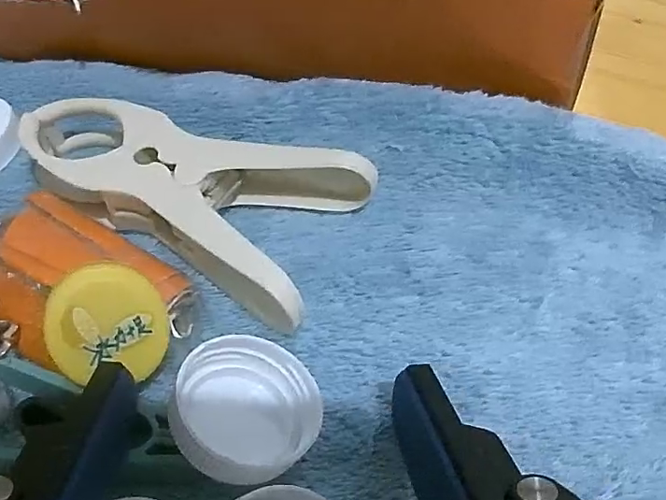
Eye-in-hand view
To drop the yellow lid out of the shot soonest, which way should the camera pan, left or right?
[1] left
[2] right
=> [2]
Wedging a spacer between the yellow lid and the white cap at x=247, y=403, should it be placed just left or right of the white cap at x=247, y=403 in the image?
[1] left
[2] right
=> [1]
